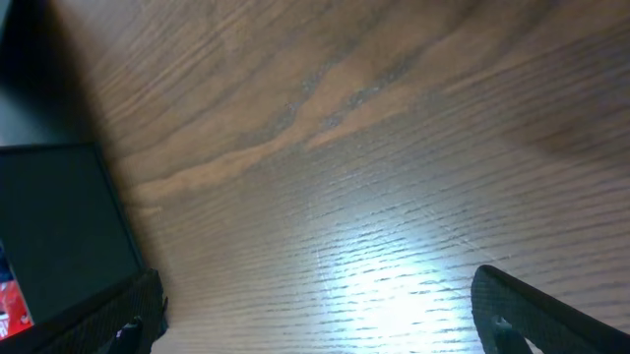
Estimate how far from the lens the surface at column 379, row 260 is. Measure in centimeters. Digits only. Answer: 17.0
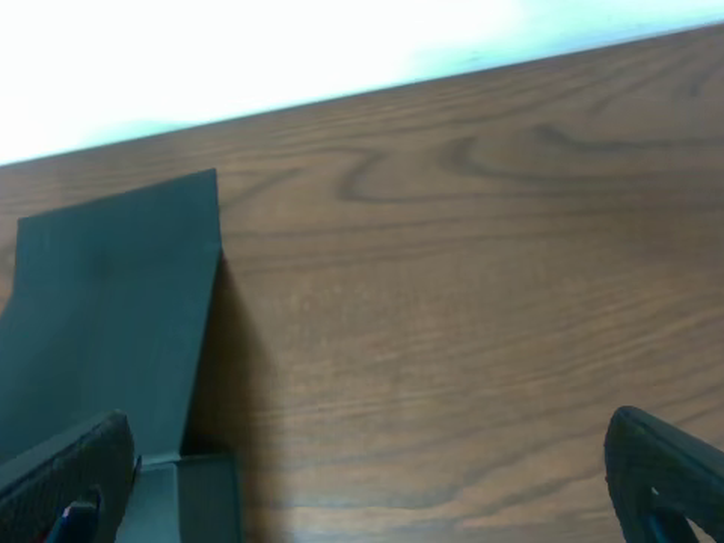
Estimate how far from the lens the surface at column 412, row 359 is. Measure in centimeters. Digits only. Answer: 35.6
